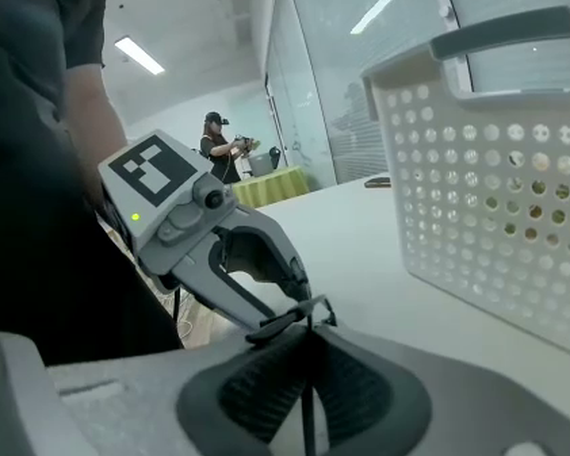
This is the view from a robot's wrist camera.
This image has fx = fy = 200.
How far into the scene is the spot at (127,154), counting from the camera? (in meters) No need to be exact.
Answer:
0.14 meters
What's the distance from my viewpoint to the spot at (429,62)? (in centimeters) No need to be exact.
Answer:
9 centimeters
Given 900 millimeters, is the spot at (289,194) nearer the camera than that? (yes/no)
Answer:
no
